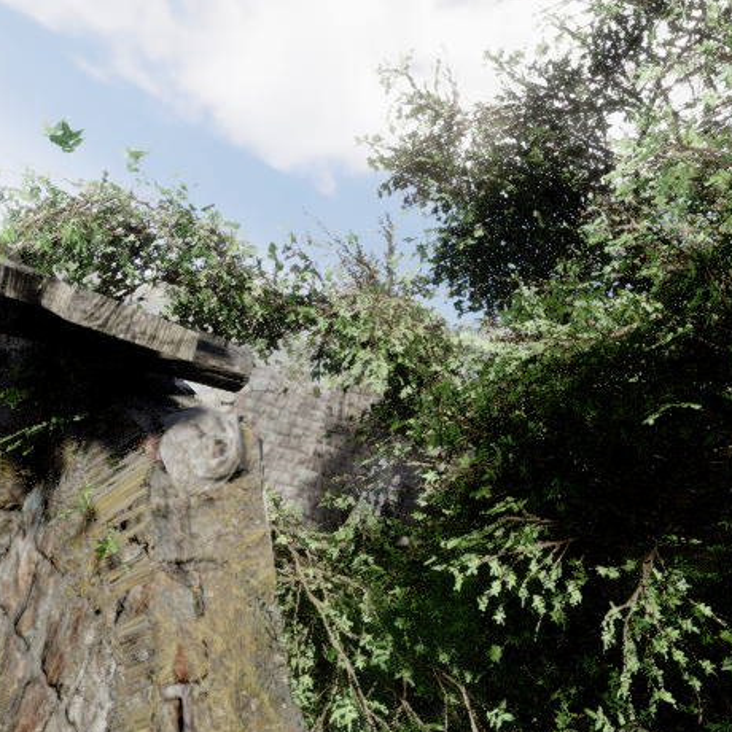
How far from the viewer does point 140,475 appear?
9.07ft

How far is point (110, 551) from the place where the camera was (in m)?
2.68

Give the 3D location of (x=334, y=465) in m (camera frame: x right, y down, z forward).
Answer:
(-0.84, 2.84, 14.29)

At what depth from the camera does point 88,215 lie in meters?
3.08

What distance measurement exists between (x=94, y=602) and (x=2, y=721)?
951 millimetres

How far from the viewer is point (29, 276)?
2.68 m

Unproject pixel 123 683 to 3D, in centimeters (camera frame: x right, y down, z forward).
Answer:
(-106, 141, 226)

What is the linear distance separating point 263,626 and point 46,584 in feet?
4.89

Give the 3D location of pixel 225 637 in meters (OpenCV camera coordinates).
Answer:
(-0.65, 1.27, 2.36)

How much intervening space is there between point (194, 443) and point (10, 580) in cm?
179

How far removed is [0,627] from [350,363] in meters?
4.18

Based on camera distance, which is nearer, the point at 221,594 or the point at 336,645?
the point at 221,594

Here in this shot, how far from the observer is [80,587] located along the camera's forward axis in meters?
2.73

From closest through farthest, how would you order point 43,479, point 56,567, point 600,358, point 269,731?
point 600,358
point 269,731
point 56,567
point 43,479

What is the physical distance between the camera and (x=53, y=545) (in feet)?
10.5

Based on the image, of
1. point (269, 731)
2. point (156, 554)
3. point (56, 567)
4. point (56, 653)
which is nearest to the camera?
point (269, 731)

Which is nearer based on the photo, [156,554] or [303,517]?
[156,554]

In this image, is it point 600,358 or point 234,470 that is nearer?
point 600,358

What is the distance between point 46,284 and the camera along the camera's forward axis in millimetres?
2746

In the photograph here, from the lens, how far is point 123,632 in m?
2.38

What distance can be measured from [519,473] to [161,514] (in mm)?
1877

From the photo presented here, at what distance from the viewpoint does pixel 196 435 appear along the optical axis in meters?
2.92

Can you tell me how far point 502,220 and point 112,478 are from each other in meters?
4.42
